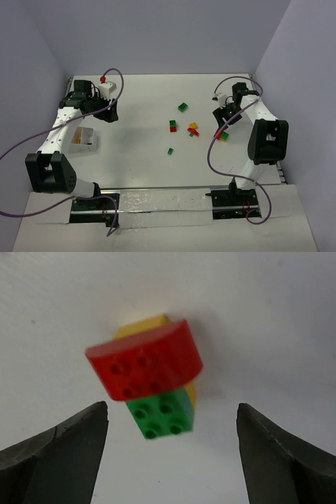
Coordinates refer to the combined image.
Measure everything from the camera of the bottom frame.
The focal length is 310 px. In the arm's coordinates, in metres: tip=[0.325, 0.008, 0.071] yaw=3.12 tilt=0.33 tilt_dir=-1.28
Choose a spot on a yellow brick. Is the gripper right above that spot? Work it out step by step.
Yellow brick: at (144, 326)
Where the gripper would land: (176, 381)
Error right in the picture ≈ -0.023 m
Error up in the picture ≈ 0.017 m
Picture right, in the arm's axes = (cos(yaw), sin(yaw)) = (cos(3.12), sin(3.12)) = (-1.000, 0.022)
Picture up, in the arm's axes = (-sin(yaw), cos(yaw)) = (-0.022, -1.000)
Move = error right × picture right + error up × picture up = -0.023 × (-1.000, 0.022) + 0.017 × (-0.022, -1.000) = (0.023, -0.018) m
Goal = tip + move = (0.325, 0.008) + (0.023, -0.018) = (0.348, -0.010) m
Distance to move = √(0.023² + (-0.018)²) = 0.029 m
Lined up (within 0.02 m)? 0.029 ≥ 0.02, so no
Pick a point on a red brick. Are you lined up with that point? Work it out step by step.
Red brick: at (145, 366)
Where the gripper would land: (176, 381)
Error right in the picture ≈ -0.016 m
Error up in the picture ≈ 0.009 m
Picture right, in the arm's axes = (cos(yaw), sin(yaw)) = (cos(3.12), sin(3.12)) = (-1.000, 0.022)
Picture up, in the arm's axes = (-sin(yaw), cos(yaw)) = (-0.022, -1.000)
Move = error right × picture right + error up × picture up = -0.016 × (-1.000, 0.022) + 0.009 × (-0.022, -1.000) = (0.016, -0.009) m
Goal = tip + move = (0.325, 0.008) + (0.016, -0.009) = (0.341, -0.001) m
Distance to move = √(0.016² + (-0.009)²) = 0.018 m
Lined up (within 0.02 m)? 0.018 < 0.02, so yes
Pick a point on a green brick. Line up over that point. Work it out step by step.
Green brick: at (161, 413)
Where the gripper would land: (176, 381)
Error right in the picture ≈ -0.009 m
Error up in the picture ≈ -0.021 m
Picture right, in the arm's axes = (cos(yaw), sin(yaw)) = (cos(3.12), sin(3.12)) = (-1.000, 0.022)
Picture up, in the arm's axes = (-sin(yaw), cos(yaw)) = (-0.022, -1.000)
Move = error right × picture right + error up × picture up = -0.009 × (-1.000, 0.022) + (-0.021) × (-0.022, -1.000) = (0.009, 0.021) m
Goal = tip + move = (0.325, 0.008) + (0.009, 0.021) = (0.334, 0.029) m
Distance to move = √(0.009² + 0.021²) = 0.023 m
Lined up before moving (within 0.02 m)? 0.023 ≥ 0.02, so no
